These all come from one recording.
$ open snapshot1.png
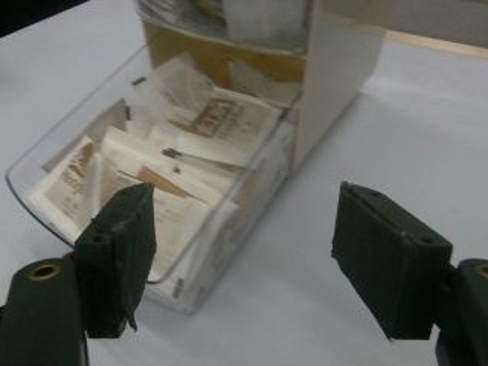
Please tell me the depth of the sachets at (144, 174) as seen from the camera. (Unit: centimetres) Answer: 17.5 cm
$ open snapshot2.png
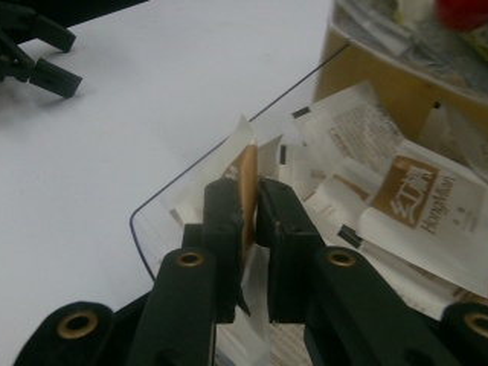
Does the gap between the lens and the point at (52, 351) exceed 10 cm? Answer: no
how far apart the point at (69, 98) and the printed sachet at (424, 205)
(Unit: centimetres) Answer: 29.3 cm
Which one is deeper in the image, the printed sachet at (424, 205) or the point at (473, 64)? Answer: the printed sachet at (424, 205)
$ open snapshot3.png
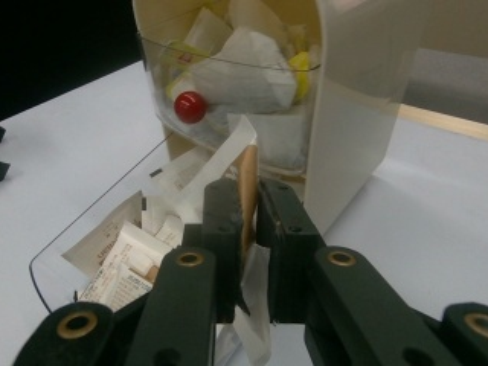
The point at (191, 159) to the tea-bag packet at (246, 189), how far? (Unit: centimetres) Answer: 14.8 cm
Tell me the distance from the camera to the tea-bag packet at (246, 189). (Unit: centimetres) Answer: 11.3 cm
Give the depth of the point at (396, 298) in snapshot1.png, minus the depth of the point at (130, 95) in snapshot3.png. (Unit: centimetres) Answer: -41.1 cm
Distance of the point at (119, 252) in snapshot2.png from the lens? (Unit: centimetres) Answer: 19.4 cm
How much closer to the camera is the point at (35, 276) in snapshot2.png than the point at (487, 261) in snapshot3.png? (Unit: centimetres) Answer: 7.7 cm
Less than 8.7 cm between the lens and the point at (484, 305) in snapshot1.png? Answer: yes
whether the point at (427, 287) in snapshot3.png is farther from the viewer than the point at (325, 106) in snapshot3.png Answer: yes
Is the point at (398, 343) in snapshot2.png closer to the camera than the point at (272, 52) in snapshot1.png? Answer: yes
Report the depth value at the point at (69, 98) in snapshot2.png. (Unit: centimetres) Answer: 29.4 cm
